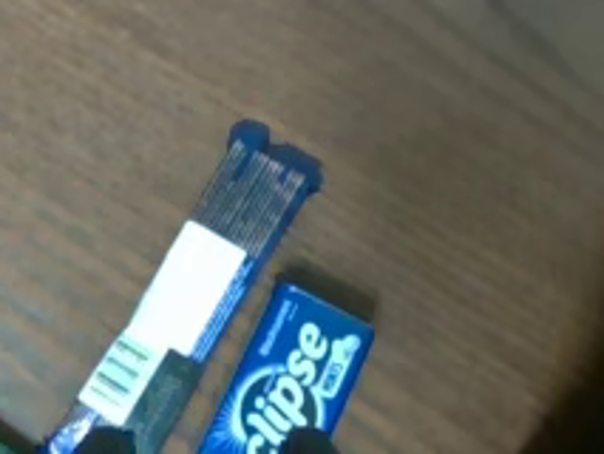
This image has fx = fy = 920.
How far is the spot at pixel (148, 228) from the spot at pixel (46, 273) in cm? 4.0 cm
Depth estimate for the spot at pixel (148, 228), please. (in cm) 33.7 cm
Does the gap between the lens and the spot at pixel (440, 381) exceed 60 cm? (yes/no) no
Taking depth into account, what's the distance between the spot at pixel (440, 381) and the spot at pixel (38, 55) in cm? 19.4 cm
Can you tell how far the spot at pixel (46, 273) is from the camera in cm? 32.7 cm
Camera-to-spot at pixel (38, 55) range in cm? 33.6 cm
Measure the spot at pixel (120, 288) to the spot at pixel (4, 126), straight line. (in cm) 7.3 cm
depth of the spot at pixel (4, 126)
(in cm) 32.9 cm
